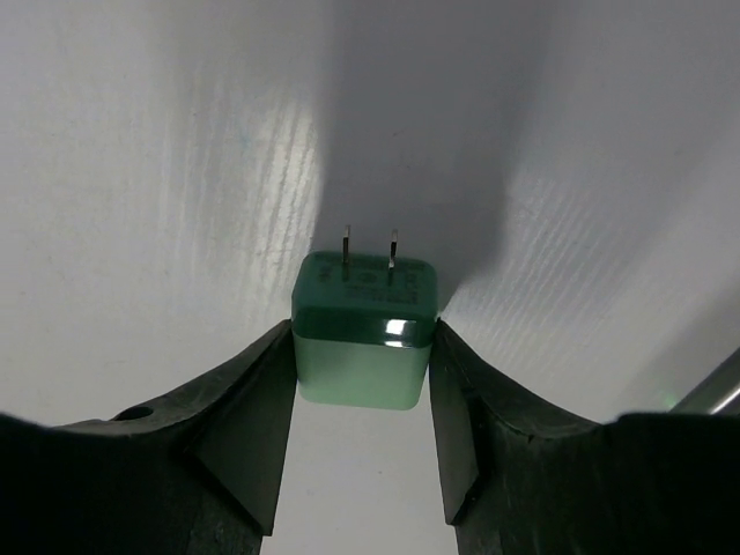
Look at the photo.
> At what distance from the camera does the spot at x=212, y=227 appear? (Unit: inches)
I'd say 5.5 inches.
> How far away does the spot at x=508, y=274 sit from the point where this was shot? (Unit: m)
Around 0.142 meters.
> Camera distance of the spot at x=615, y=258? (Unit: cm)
Maybe 13.5 centimeters.
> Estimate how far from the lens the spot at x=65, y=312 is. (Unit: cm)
Around 16.7 centimeters.
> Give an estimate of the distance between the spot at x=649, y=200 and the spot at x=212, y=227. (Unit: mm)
They're about 127 millimeters apart.
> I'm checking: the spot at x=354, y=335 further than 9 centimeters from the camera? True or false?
True
